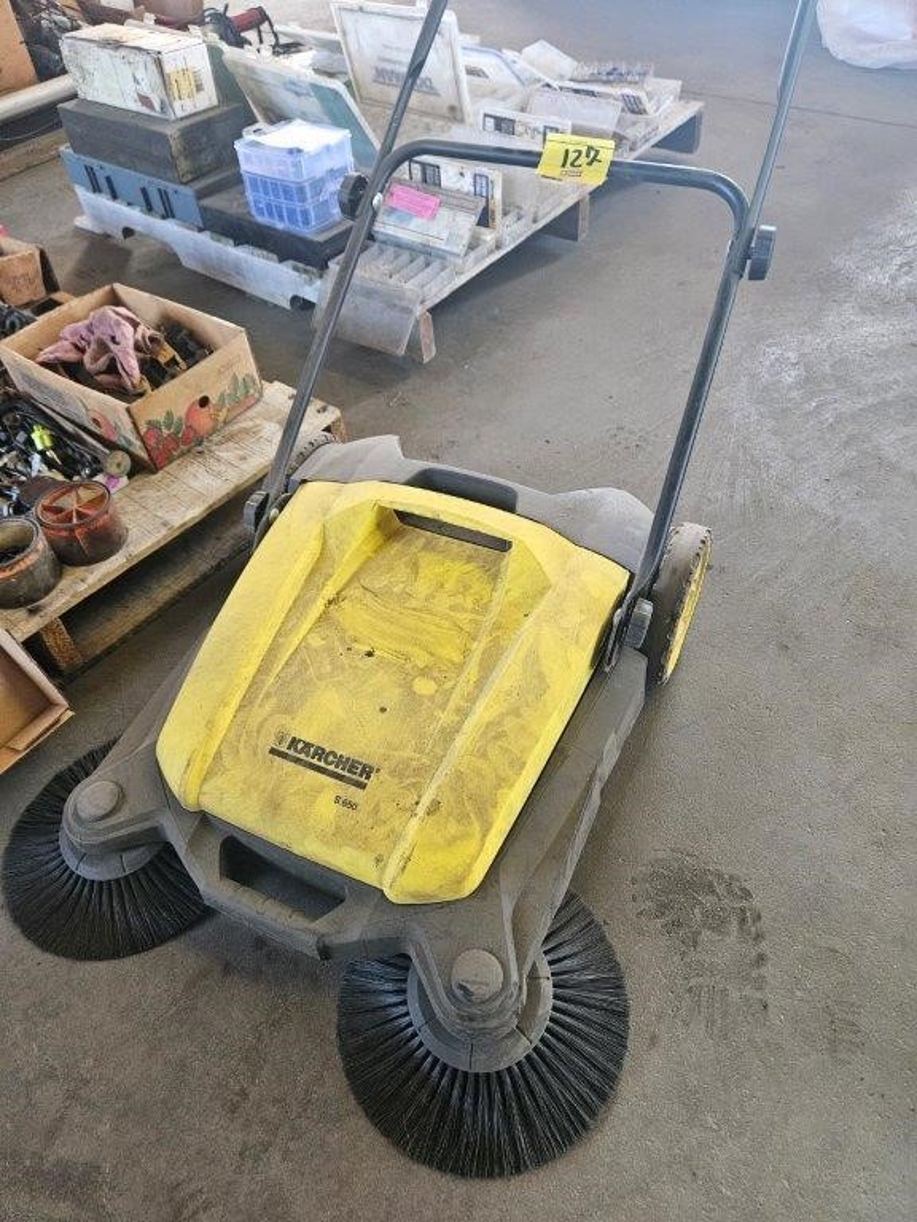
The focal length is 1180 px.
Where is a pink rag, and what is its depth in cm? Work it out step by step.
Location: (105, 346)
Endpoints: (39, 354), (161, 344)
Size in the image = √((161 - 39)² + (354 - 344)²) = 122 px
True size ≈ 20.1 cm
Distance from the camera = focal length · true size / size in the image = 1180 · 20.1 / 122 = 194.4 cm
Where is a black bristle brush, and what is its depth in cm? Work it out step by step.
Location: (494, 1098)
Endpoints: (357, 1098), (628, 1025)
Size in the image = √((628 - 357)² + (1098 - 1025)²) = 281 px
True size ≈ 31.7 cm
Distance from the camera = focal length · true size / size in the image = 1180 · 31.7 / 281 = 133.1 cm
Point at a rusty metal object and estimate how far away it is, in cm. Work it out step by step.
Location: (81, 522)
Endpoints: (46, 492), (117, 551)
Size in the image = √((117 - 46)² + (551 - 492)²) = 92 px
True size ≈ 13.3 cm
Distance from the camera = focal length · true size / size in the image = 1180 · 13.3 / 92 = 170.6 cm
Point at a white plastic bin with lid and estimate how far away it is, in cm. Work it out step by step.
Location: (295, 172)
Endpoints: (277, 123), (314, 229)
Size in the image = √((314 - 277)² + (229 - 123)²) = 112 px
True size ≈ 21.6 cm
Distance from the camera = focal length · true size / size in the image = 1180 · 21.6 / 112 = 227.6 cm
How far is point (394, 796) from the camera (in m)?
1.277
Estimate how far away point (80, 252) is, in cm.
282.0
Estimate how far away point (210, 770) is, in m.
1.327
